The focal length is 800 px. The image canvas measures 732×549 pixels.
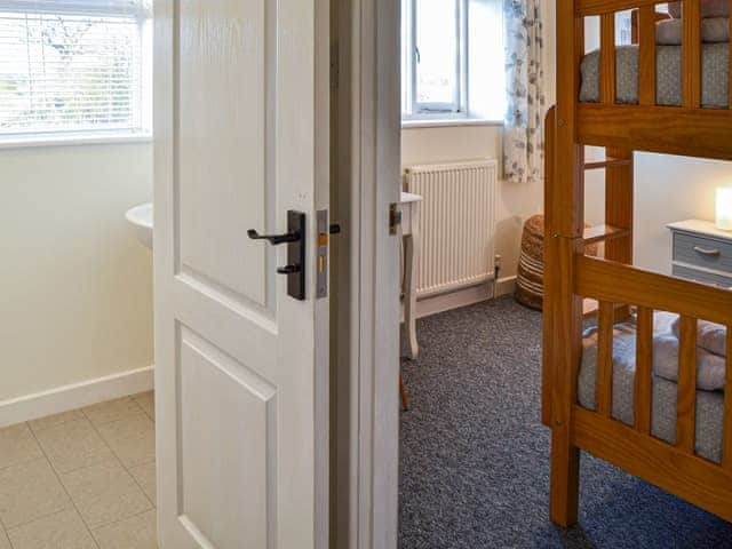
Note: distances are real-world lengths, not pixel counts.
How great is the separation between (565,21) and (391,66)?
2.71 feet

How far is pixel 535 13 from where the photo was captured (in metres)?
4.50

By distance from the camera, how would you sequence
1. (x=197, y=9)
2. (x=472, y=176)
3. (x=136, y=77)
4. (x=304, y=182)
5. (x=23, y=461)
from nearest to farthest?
(x=304, y=182)
(x=197, y=9)
(x=23, y=461)
(x=136, y=77)
(x=472, y=176)

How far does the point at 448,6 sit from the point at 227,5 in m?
3.22

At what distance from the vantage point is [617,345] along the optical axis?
2252mm

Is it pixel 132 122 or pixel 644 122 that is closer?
pixel 644 122

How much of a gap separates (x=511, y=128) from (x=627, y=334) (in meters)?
2.46

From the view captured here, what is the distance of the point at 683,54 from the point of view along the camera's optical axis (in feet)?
6.03

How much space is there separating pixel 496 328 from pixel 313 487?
2.91 m

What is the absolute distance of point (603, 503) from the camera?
250cm

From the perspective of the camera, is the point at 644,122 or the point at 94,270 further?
the point at 94,270

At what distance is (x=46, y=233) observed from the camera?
3.04 m

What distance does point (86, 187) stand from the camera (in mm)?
3102

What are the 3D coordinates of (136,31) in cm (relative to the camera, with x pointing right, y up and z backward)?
(-92, 97, -319)

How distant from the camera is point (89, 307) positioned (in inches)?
126

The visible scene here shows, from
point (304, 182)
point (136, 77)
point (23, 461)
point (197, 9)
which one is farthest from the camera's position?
point (136, 77)

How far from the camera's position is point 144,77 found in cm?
325

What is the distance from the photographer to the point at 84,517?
2.41 metres

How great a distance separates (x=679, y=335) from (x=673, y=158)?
2.87m

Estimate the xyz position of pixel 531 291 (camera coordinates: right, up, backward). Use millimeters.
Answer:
(949, -95, -4566)

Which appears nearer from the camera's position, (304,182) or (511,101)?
(304,182)

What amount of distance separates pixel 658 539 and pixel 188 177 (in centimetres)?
166

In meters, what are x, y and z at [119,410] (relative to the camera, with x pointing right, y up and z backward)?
(-0.99, -0.54, -3.18)
